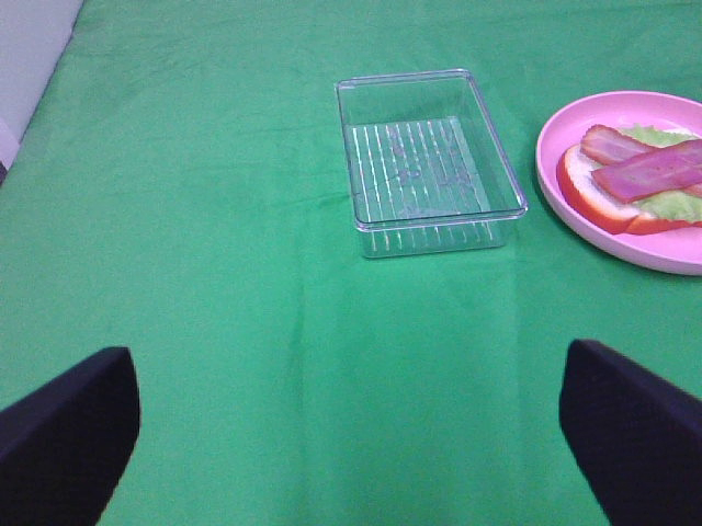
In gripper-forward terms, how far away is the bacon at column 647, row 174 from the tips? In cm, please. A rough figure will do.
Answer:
34 cm.
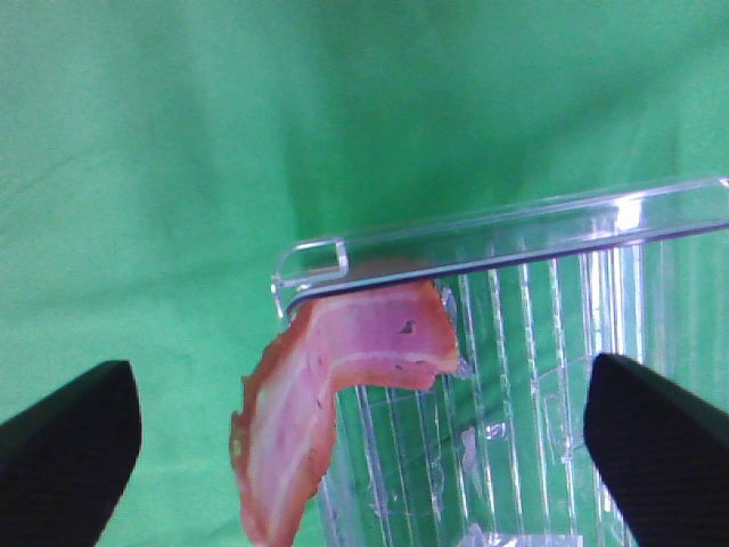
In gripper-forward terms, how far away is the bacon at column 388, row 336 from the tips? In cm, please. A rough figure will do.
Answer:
8 cm.
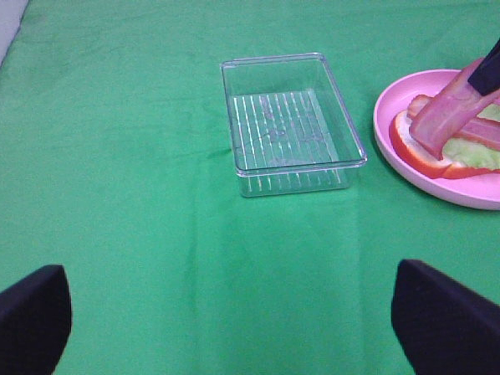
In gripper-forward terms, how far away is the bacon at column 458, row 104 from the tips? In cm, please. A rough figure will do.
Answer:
31 cm.
